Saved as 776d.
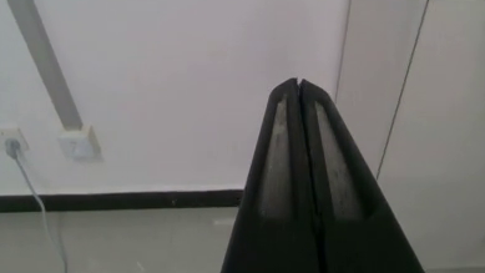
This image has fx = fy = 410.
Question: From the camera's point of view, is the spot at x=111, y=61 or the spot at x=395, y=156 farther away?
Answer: spot at x=111, y=61

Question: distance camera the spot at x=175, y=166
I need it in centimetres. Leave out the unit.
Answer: 106.9

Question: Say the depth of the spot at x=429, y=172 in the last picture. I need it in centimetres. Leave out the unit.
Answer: 63.8

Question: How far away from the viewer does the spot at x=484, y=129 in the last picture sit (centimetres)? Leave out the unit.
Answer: 57.3

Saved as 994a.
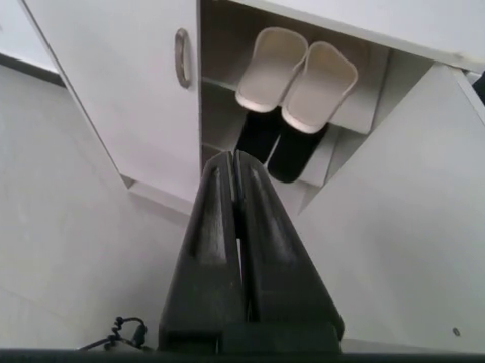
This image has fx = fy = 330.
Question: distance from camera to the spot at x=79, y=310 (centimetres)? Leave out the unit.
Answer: 98.1

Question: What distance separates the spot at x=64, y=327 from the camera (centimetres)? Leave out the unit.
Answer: 96.3

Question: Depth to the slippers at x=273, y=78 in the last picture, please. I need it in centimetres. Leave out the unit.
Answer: 56.9

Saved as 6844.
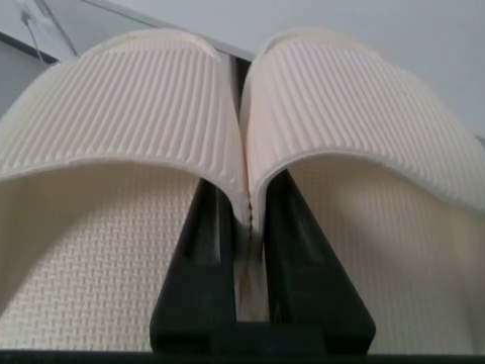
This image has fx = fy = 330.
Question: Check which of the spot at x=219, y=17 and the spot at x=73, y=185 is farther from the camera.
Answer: spot at x=219, y=17

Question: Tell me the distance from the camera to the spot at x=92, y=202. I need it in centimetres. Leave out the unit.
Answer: 18.7

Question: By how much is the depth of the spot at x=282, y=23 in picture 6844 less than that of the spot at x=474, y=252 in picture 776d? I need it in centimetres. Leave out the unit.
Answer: 59.0

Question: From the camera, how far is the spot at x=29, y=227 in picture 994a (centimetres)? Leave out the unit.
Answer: 105.0

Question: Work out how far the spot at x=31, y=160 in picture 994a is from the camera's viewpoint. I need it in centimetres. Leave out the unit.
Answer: 112.7

